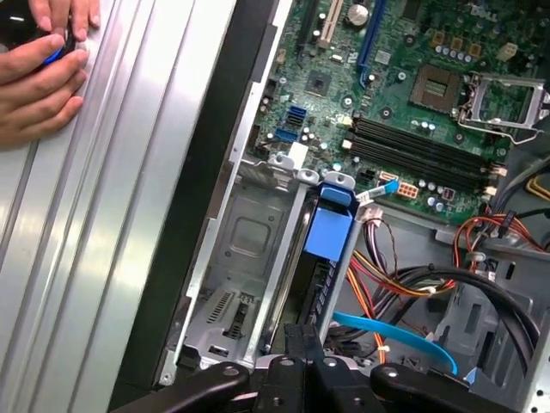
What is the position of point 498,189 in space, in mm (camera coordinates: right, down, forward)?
(223, -21, 334)

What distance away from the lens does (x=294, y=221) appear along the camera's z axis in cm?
19.7

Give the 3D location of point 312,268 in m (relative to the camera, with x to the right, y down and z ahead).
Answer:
(0.022, 0.034, 0.198)

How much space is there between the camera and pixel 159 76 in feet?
1.16

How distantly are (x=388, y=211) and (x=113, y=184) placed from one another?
0.941 feet

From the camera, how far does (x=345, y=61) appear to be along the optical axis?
0.33 metres

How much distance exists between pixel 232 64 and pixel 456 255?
10.54 inches

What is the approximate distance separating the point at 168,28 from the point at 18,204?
0.799 feet

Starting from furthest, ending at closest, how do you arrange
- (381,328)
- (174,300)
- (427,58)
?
(427,58)
(381,328)
(174,300)

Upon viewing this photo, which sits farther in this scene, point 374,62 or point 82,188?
point 82,188

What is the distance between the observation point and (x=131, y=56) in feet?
1.16

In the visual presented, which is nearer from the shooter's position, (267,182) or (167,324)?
(167,324)

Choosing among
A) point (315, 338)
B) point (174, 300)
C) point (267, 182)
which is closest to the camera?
point (315, 338)

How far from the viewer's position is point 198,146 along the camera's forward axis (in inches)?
6.98

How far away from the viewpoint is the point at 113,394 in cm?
17.9

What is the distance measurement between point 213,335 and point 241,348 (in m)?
0.02

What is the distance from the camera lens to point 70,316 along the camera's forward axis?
359mm

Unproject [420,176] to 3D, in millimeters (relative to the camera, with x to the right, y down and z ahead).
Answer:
(141, -33, 328)

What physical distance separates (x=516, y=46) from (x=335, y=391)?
0.37 m

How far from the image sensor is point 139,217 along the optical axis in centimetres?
35.6

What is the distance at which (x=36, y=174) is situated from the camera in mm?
355

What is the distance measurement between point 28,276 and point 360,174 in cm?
36.0

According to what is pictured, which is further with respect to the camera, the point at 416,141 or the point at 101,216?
the point at 101,216
